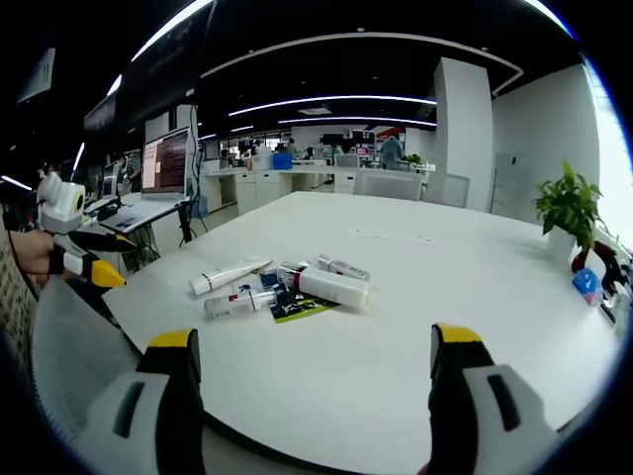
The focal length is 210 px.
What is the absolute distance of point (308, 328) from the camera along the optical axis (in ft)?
0.944

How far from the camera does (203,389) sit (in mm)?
174

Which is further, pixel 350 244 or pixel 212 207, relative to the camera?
pixel 212 207

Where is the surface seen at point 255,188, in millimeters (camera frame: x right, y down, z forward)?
(-834, -692, 2813)

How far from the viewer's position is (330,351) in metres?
0.245

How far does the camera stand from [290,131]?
502.7 cm

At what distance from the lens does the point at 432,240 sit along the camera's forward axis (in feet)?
1.833

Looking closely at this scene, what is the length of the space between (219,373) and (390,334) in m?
0.241

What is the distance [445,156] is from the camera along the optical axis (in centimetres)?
208.6

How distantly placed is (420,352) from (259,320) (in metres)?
0.245

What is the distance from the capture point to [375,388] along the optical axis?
0.612 feet

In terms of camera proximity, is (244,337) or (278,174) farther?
(278,174)

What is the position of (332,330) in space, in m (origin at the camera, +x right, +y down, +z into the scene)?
(0.027, 0.136, 0.283)

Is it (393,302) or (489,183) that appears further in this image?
(489,183)

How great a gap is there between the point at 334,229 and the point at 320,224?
0.062 metres

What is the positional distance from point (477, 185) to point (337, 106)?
421.7cm

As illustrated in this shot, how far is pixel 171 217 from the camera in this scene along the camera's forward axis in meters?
1.730

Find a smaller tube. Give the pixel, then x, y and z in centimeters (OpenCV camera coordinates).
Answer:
(341,268), at (5.2, 6.0, 39.1)

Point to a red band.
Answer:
(298, 278)
